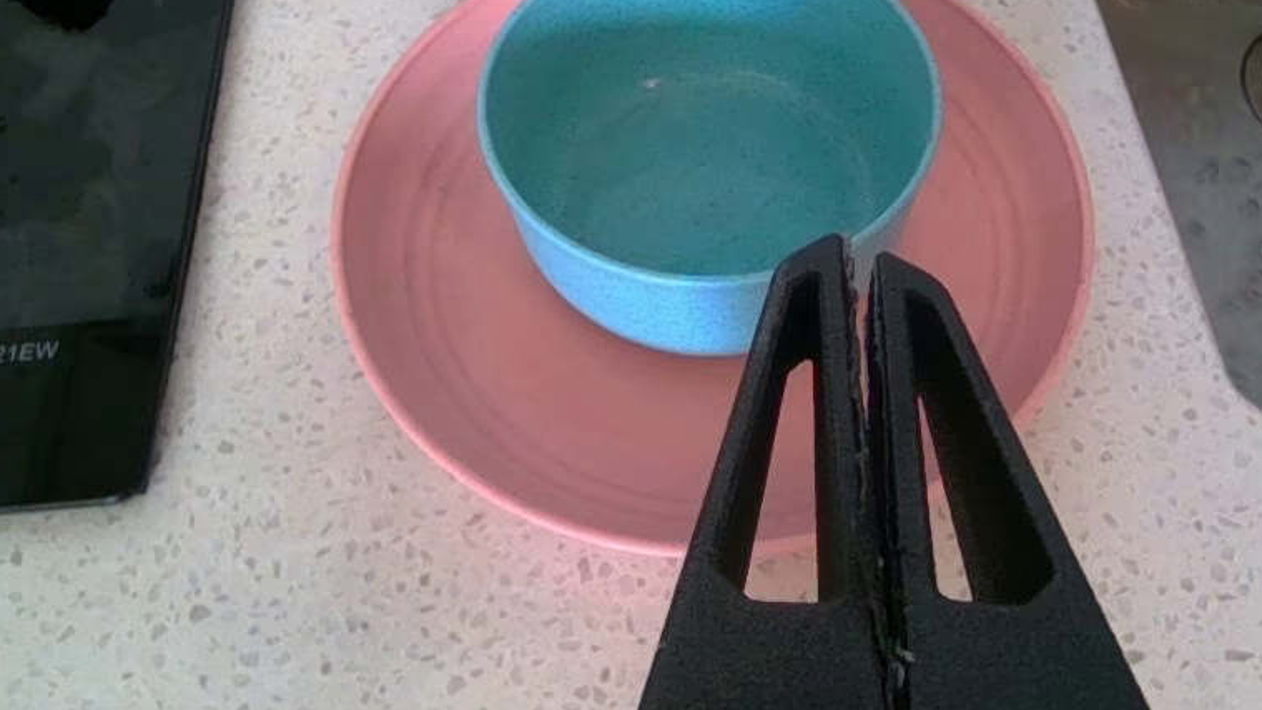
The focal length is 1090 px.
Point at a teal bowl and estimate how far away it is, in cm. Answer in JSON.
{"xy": [714, 73], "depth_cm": 31.9}
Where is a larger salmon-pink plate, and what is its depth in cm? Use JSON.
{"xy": [559, 414], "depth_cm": 28.1}
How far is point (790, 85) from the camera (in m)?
0.314
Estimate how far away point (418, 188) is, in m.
0.305
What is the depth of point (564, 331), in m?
0.296
